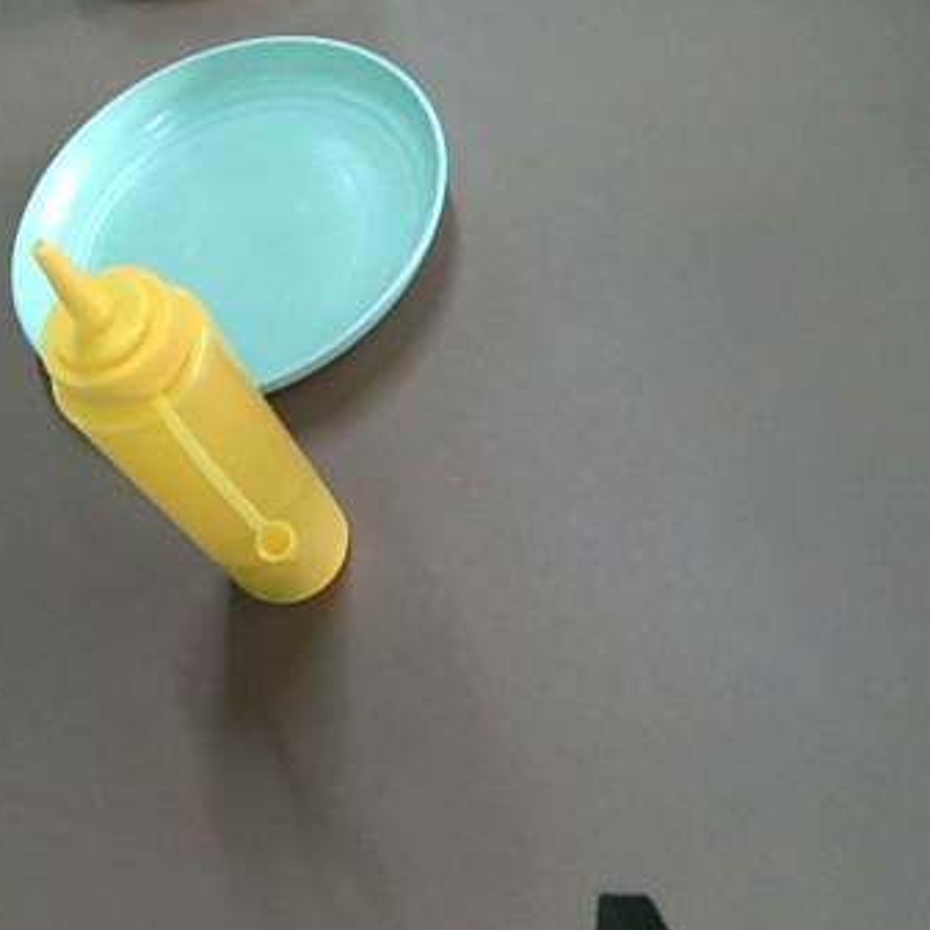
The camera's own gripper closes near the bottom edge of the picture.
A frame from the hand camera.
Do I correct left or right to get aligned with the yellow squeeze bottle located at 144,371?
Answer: Left.
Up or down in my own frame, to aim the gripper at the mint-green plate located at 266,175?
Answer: Up.
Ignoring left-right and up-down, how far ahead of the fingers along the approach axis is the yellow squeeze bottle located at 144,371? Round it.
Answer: 12 cm.
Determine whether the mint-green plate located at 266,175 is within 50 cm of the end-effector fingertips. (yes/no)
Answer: Yes.
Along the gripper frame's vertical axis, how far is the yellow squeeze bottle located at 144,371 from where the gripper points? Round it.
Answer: Up: 9 cm.
